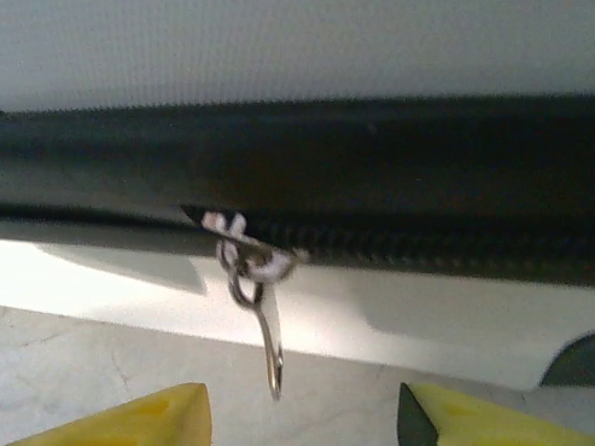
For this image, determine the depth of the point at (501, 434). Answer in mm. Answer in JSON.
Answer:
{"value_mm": 70}
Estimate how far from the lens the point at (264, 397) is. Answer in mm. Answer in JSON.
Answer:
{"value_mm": 169}
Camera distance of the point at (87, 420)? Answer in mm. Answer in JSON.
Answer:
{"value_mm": 74}
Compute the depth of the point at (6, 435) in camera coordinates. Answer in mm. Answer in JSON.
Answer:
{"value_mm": 183}
